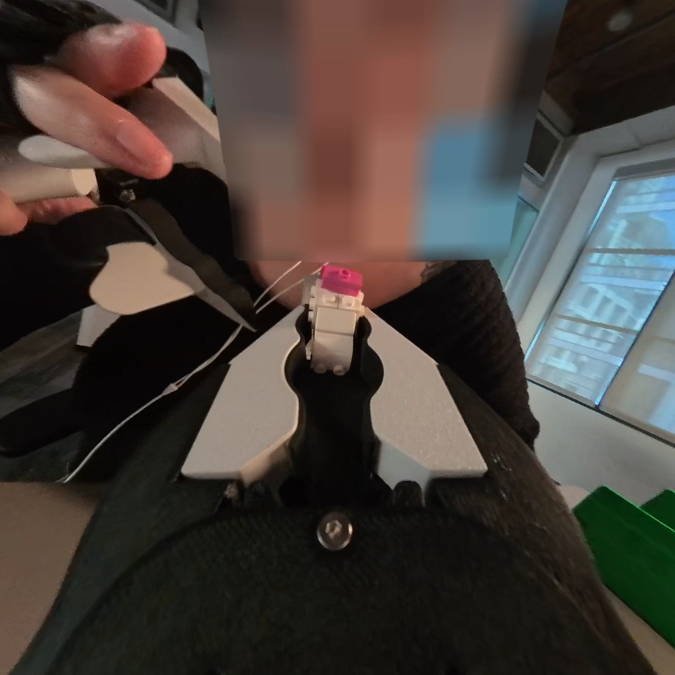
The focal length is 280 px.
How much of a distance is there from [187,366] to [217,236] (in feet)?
0.41

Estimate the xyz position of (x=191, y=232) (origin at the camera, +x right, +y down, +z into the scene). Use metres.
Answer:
(-0.136, -0.097, 0.263)

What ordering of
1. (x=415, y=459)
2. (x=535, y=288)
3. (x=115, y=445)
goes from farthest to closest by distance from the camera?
(x=535, y=288) > (x=115, y=445) > (x=415, y=459)

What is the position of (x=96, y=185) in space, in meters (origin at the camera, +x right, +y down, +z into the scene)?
(-0.126, -0.079, 0.148)

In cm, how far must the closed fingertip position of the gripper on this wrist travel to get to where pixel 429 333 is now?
13.3

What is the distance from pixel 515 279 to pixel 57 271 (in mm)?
3467

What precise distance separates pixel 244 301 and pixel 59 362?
6.906 feet

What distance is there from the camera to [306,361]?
0.11m

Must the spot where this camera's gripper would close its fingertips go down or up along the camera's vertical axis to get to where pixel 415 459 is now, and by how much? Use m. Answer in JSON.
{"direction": "down", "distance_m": 0.043}

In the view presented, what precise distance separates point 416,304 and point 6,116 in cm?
24.5

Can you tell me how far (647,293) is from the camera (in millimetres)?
2311

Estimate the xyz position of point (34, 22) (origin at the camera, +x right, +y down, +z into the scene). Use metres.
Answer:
(-0.090, -0.094, 0.084)

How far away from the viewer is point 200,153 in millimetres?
104

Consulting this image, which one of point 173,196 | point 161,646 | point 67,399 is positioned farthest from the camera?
point 67,399

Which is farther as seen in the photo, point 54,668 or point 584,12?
point 584,12

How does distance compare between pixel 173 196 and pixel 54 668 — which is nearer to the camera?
pixel 54 668

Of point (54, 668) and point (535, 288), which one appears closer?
point (54, 668)

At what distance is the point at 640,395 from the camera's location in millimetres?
2215

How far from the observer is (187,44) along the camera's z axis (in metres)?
2.21

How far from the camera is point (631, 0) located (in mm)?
1805

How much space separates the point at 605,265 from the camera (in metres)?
2.60

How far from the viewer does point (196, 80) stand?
194 mm

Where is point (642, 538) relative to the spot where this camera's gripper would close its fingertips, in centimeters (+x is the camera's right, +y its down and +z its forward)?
(32.8, 23.2, 15.3)

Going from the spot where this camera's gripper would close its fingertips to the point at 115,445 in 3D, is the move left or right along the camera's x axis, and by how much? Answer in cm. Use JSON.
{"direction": "left", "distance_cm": 18.5}

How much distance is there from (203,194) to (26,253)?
0.439ft

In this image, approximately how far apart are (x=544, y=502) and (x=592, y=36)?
3516 millimetres

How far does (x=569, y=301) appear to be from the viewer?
279.2cm
